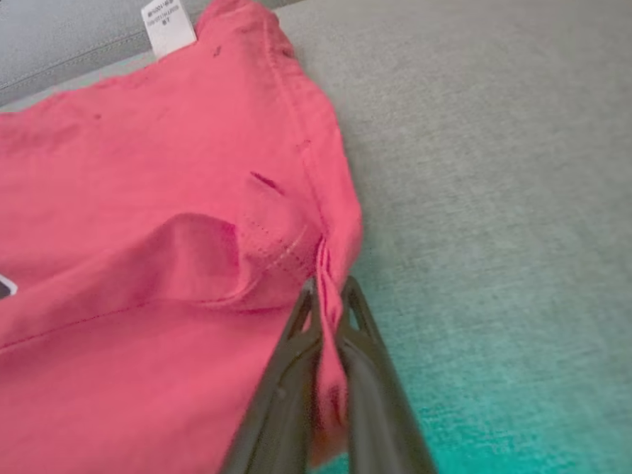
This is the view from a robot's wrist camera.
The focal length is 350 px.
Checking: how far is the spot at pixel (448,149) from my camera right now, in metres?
roughly 0.139 m
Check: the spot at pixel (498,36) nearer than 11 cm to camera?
nope
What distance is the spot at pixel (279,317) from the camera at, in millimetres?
roughly 107 mm
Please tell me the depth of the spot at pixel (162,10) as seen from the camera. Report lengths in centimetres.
roughly 20.8 cm
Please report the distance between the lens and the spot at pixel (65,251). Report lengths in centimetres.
roughly 14.2 cm
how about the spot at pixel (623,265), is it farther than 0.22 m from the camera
nope
